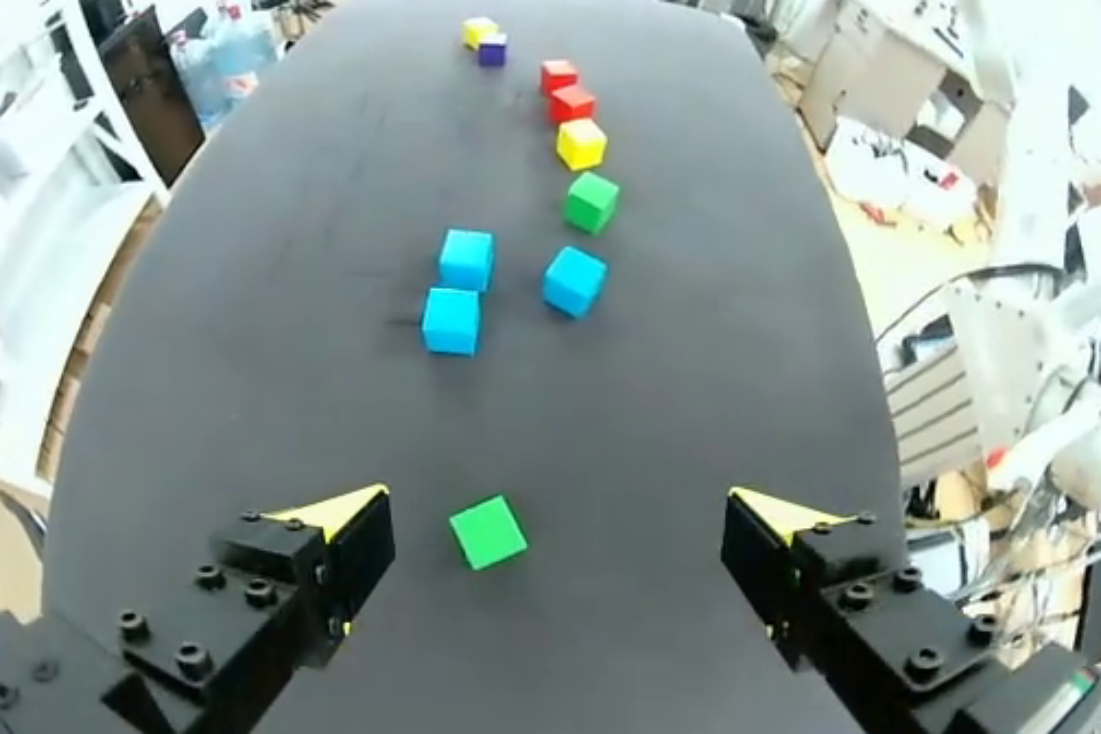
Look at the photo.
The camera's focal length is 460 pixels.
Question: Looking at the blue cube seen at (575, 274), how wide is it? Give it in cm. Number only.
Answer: 3.7

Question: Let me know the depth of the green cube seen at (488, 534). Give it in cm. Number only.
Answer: 21.5

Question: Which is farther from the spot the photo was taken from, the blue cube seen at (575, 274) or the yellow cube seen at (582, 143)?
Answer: yellow cube

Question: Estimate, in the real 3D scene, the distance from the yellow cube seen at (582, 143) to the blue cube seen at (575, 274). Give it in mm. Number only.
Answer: 138

